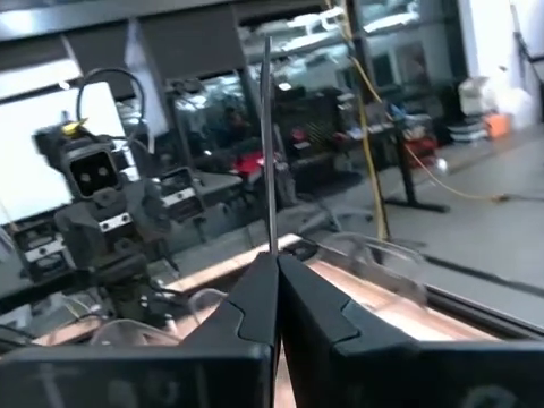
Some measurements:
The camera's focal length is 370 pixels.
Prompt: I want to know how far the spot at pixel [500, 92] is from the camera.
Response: 16.3 feet

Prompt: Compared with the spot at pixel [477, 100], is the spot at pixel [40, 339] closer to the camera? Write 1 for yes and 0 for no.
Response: 1

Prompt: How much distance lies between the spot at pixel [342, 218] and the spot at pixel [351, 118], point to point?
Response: 3.7 feet

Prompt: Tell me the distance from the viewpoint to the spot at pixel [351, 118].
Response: 8.8 feet

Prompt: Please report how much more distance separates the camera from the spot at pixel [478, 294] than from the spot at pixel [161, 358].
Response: 6.5 feet

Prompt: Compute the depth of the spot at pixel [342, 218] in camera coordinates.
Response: 11.6 feet

